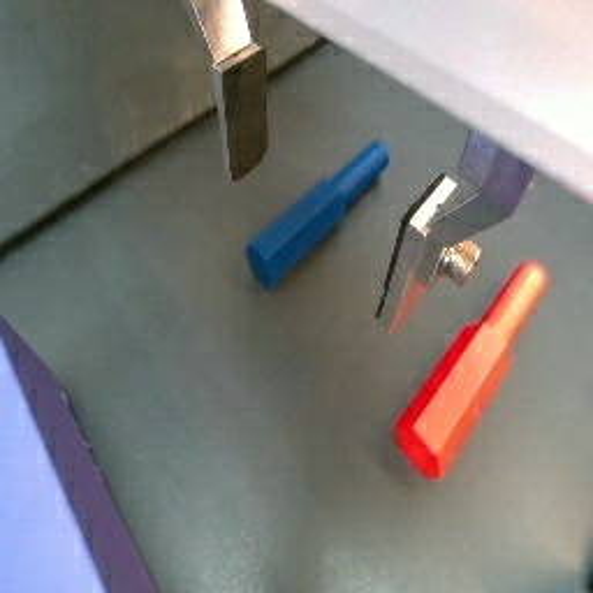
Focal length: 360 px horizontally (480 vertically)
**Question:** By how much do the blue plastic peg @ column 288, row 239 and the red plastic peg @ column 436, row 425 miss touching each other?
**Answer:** Approximately 7.5 cm

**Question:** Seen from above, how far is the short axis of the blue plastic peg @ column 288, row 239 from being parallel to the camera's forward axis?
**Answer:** Approximately 41 deg

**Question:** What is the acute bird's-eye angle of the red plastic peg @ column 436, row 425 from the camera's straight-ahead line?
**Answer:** Approximately 44 deg

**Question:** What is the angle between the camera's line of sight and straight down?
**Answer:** Approximately 35 deg

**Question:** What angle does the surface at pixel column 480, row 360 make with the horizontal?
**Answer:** Approximately 2 deg

